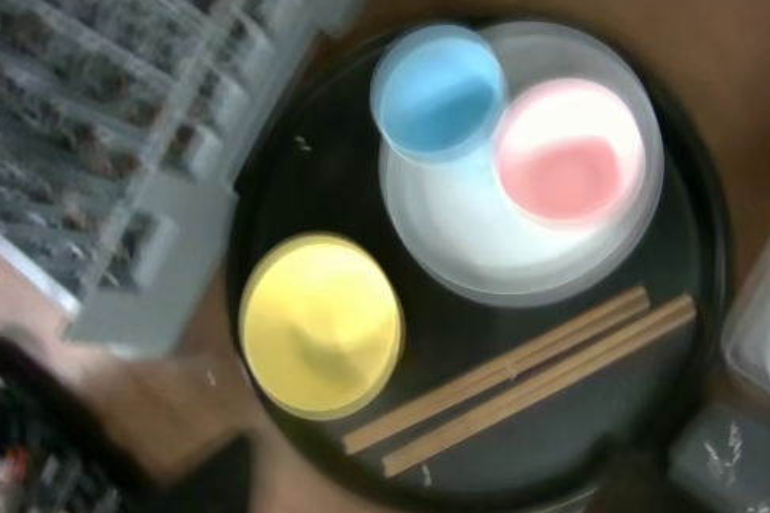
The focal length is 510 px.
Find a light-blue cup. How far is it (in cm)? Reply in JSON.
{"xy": [438, 88], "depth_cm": 31.8}
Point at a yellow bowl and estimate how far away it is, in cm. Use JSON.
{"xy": [320, 304], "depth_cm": 39.5}
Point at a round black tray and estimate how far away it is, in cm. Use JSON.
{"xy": [518, 471], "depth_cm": 35.0}
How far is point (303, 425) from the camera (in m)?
0.397
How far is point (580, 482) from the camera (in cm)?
33.3
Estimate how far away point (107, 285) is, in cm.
36.3
